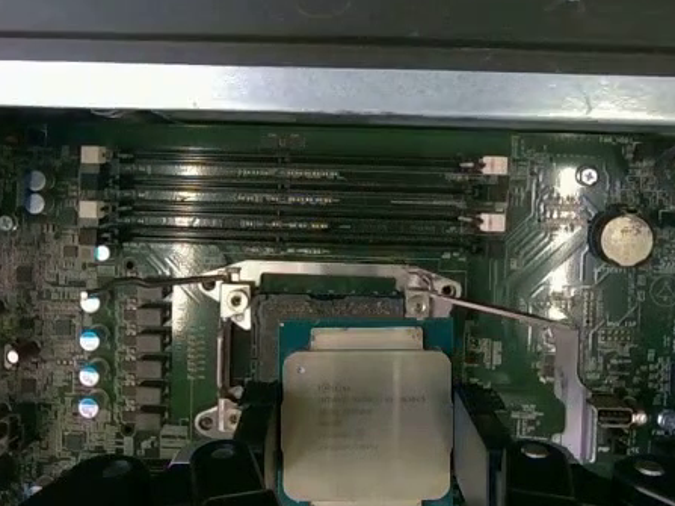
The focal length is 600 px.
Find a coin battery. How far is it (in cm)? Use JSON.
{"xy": [622, 239], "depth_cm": 22.8}
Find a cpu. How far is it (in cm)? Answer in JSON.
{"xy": [366, 426], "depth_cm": 14.6}
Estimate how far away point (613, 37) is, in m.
0.083
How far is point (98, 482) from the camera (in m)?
0.096
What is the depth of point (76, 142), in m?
0.239
